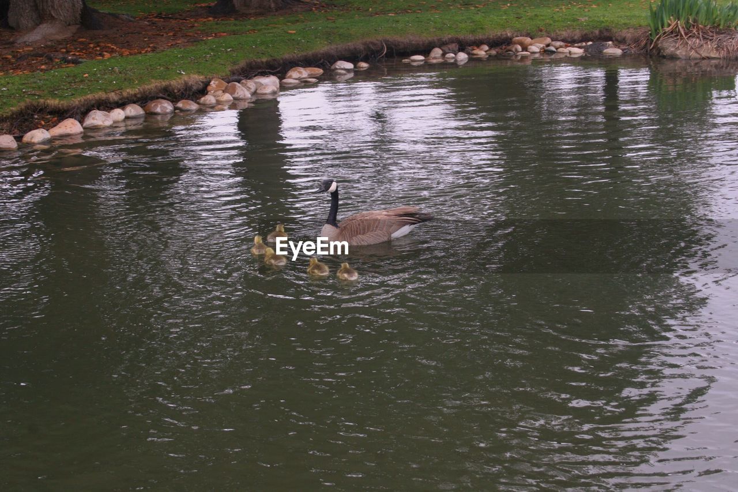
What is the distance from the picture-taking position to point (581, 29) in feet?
95.5

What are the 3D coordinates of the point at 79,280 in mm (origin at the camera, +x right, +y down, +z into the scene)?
(-3818, 449, 9852)

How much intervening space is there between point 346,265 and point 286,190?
4.42m

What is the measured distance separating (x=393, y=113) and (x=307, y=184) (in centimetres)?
629

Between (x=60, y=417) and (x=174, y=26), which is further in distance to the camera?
(x=174, y=26)

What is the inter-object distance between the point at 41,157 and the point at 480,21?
19.1 meters

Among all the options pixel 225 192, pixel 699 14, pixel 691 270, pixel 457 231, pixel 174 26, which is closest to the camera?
pixel 691 270

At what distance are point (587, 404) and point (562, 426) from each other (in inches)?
17.4

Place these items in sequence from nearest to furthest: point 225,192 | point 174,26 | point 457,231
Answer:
point 457,231
point 225,192
point 174,26

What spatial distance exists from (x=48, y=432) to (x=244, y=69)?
66.4 ft

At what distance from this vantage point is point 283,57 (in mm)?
26469

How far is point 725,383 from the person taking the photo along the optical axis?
264 inches

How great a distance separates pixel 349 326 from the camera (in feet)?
26.8

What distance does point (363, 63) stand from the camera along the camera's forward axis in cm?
2747

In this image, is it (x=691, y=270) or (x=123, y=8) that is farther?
(x=123, y=8)

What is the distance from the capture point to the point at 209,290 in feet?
30.4

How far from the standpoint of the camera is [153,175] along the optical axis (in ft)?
48.6

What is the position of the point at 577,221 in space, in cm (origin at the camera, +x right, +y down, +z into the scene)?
(304, -36, 1090)

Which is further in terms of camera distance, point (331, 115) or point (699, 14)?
point (699, 14)

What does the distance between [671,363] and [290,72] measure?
67.7 ft

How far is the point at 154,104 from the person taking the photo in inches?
840

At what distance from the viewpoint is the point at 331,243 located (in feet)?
34.0

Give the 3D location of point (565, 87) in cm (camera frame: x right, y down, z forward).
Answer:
(559, -449, 2119)
